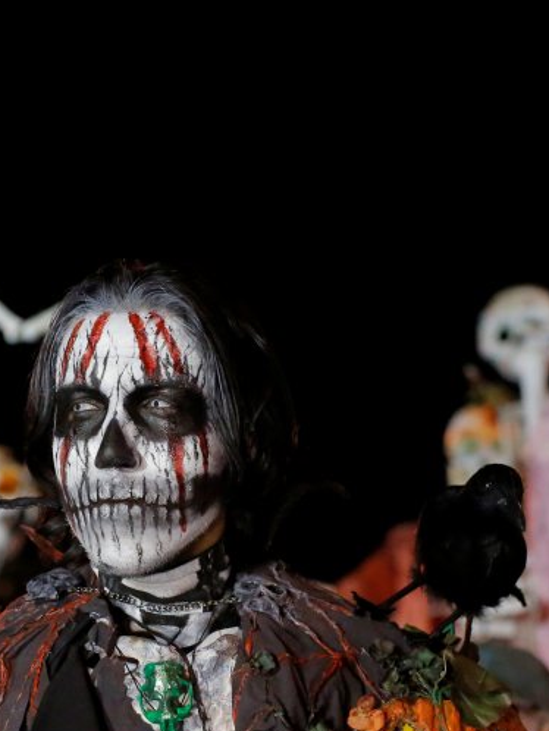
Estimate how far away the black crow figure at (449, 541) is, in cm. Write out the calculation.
Edge pixels: (466, 481), (466, 640)
Physical span ≈ 25.0 cm
Apparent span = 640 − 481 = 159 px
Focal length ≈ 1910 px
Distance = focal length × physical span ÷ apparent span = 1910 × 25.0 ÷ 159 = 300.3 cm
